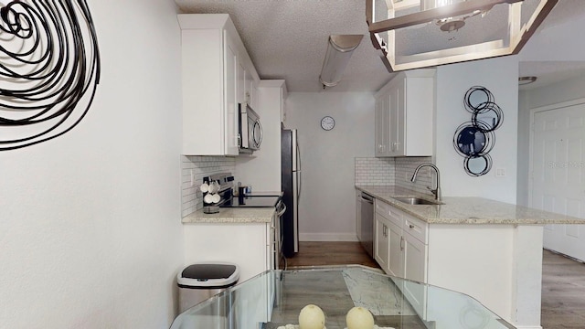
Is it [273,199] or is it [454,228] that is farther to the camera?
[273,199]

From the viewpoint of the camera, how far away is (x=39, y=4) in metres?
0.92

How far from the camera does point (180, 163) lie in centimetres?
210

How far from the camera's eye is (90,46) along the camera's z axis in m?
1.16

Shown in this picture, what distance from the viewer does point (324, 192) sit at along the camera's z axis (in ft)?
15.5

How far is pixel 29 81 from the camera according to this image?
895 millimetres

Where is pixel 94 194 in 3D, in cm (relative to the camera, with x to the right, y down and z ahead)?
(-83, 12, 120)

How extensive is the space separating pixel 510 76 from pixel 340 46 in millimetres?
1981

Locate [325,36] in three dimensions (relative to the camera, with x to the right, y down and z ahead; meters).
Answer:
(0.30, -1.15, 2.55)

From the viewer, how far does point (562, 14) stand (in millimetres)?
2383

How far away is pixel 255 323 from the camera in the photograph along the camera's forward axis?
118 cm

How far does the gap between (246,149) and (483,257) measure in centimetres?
217

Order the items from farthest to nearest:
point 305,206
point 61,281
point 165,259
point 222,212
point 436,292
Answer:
1. point 305,206
2. point 222,212
3. point 165,259
4. point 436,292
5. point 61,281

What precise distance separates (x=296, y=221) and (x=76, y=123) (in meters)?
3.21

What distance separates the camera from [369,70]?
3570 mm

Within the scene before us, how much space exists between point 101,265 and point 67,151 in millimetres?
514

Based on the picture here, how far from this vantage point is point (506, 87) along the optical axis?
299cm

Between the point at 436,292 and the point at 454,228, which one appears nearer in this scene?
the point at 436,292

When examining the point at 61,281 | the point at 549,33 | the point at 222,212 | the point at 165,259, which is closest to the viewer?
the point at 61,281

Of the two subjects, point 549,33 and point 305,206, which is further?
point 305,206

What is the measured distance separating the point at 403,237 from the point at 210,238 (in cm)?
171

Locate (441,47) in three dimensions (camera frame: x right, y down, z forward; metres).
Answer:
(1.46, -1.14, 2.79)

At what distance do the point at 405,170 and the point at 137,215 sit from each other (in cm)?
356
